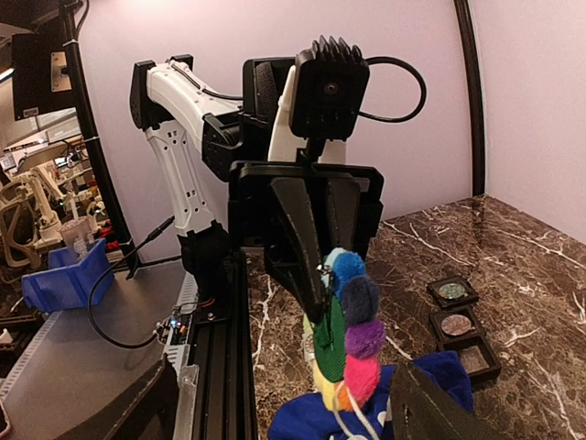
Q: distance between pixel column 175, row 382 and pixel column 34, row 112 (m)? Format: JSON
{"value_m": 0.888}
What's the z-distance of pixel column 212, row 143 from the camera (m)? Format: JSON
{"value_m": 0.321}
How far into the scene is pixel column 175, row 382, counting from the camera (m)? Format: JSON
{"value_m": 0.092}
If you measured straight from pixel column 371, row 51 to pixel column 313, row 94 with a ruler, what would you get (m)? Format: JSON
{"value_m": 0.642}
